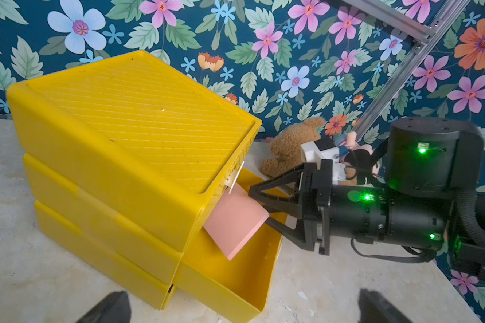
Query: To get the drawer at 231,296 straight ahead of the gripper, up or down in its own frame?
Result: down
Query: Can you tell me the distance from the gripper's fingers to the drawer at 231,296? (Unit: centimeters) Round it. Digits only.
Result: 19
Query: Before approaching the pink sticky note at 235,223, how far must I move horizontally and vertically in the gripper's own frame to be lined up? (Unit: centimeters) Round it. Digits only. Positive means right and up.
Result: -1, -10
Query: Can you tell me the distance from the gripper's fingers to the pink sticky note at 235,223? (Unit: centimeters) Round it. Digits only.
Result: 19
